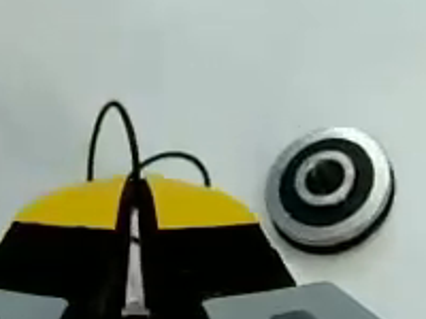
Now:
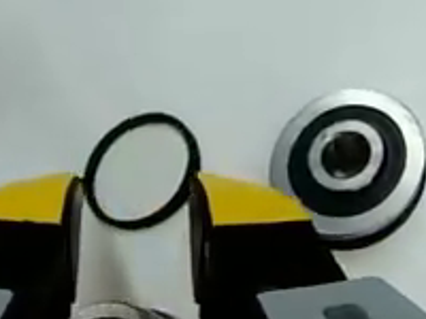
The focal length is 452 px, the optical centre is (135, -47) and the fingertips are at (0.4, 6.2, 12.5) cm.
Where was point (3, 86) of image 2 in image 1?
[30, 122]
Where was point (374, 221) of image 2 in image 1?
[346, 231]
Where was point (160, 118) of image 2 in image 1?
[178, 155]
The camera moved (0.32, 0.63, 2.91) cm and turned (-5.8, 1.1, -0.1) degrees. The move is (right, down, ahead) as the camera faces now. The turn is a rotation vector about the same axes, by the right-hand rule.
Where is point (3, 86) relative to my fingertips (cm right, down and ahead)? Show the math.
Match in image 1: (30, 122)
Lens distortion: large, but it has little effect on this depth
Corrected for the turn = (30, 122) rotated by (5.8, -1.1, 0.1) degrees = (24, 72)
Disparity in x = 24 - 3 = 21 px
Pixels from centre = 24 - 135 = -111 px
Depth = (focal length · move right - pixels from centre · move ahead) / disparity = (452 · 0.32 - (-111) · 2.91) / 21 = (144.64 - (-323.01)) / 21 = 467.65 / 21 = 22.3 cm
Right of the camera ≈ -6.9 cm
Down from the camera ≈ 7.0 cm
Offset = (right, down, depth) - fingertips = (-6.9, 7.0, 22.3) - (0.4, 6.2, 12.5) = (-7.3, 0.8, 9.8) cm
Between the fingers? no
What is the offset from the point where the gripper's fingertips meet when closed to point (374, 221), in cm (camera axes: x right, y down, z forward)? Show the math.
Match in image 1: (346, 231)
Lens distortion: too large to triangulate
Depth by eye ≈ 8.1 cm
Right of the camera ≈ 5.6 cm
Down from the camera ≈ 6.3 cm
Offset = (right, down, depth) - fingertips = (5.6, 6.3, 8.1) - (0.4, 6.2, 12.5) = (5.2, 0.1, -4.4) cm
Between the fingers? no
